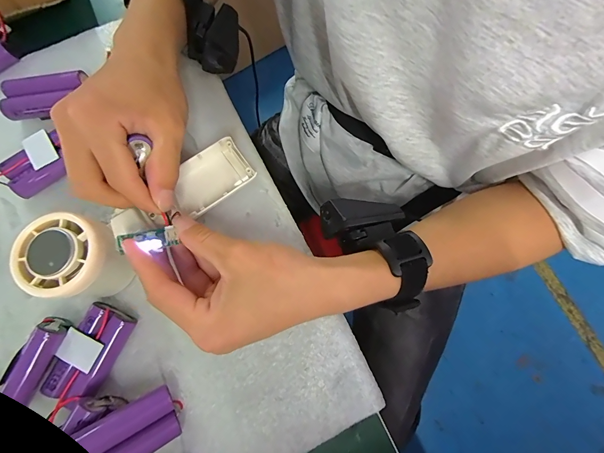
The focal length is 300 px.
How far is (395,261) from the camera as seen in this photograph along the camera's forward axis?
20.7cm

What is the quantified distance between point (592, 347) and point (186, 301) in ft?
3.996

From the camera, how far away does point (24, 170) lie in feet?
0.804

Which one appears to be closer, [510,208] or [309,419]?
[309,419]

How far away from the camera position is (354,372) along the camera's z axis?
22.7 cm

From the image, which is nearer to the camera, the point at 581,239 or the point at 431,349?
the point at 581,239

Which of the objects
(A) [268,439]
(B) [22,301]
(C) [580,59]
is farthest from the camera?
(B) [22,301]

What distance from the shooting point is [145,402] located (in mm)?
201

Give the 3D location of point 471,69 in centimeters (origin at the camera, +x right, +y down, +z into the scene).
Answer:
(10.2, -9.4, 18.1)

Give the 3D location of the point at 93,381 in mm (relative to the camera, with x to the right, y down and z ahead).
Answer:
(-147, 109, 213)

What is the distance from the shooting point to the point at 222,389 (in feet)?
0.722

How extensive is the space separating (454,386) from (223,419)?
937mm

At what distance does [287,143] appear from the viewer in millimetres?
435

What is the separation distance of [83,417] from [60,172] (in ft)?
0.615

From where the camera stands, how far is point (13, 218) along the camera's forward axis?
255 millimetres

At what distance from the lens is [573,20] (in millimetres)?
139

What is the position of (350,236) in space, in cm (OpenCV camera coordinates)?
(3.8, 0.8, 23.6)

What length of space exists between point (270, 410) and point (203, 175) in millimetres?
184

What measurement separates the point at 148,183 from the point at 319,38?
19.5cm

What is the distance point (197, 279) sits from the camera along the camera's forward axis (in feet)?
0.696

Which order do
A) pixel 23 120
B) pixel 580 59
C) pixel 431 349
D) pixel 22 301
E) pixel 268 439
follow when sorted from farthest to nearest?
pixel 431 349 → pixel 23 120 → pixel 22 301 → pixel 268 439 → pixel 580 59

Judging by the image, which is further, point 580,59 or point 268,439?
point 268,439

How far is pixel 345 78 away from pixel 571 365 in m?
1.166
